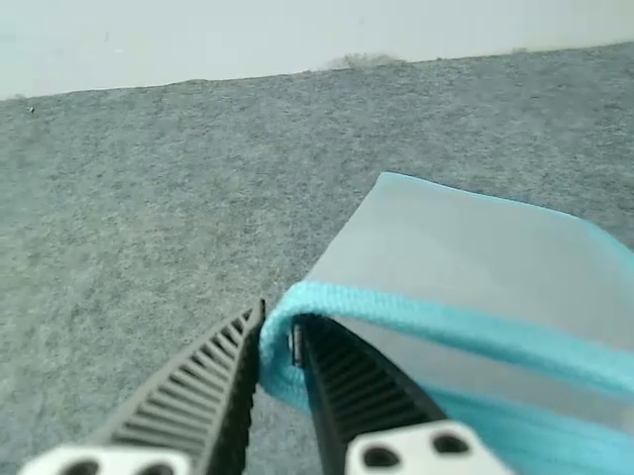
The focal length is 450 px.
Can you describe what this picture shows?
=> A gripper with ribbed black fingers is holding the light blue edge of a thin, greyish translucent item over a grey felt-like surface.
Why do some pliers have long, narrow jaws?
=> Long, narrow jaws let them reach into tight spaces and grip small parts.
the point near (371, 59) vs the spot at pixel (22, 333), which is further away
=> the point near (371, 59)
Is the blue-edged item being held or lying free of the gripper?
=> Held by the gripper
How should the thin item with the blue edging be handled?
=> Gently, by its edge
